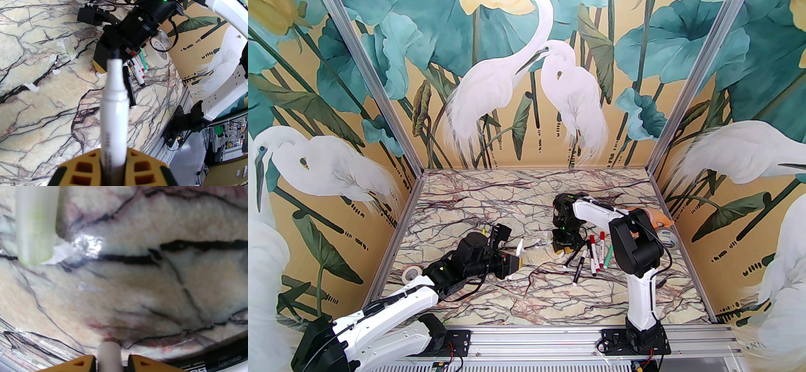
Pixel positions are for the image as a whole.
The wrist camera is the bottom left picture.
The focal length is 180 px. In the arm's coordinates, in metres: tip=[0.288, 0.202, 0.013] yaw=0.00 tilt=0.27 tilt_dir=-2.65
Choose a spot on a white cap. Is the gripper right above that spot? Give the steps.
White cap: pixel (109, 361)
Going straight down, the gripper lands at: (120, 336)
Offset right in the image: about -0.003 m
Offset up in the image: about -0.006 m
Image right, in the arm's axes = (cos(yaw), sin(yaw)) = (cos(0.00), sin(0.00)) = (1.000, 0.000)
Image up, in the arm's axes = (-sin(yaw), cos(yaw)) = (0.000, 1.000)
Move = offset right * image right + offset up * image up = -0.003 * (1.000, 0.000) + (-0.006) * (0.000, 1.000) = (-0.003, -0.006) m
Target = tip + move = (0.288, 0.202) + (-0.003, -0.006) = (0.285, 0.196) m
Distance to move = sqrt((-0.003)^2 + (-0.006)^2) = 0.007 m
Lined up (within 0.02 m)? 0.007 < 0.02, so yes
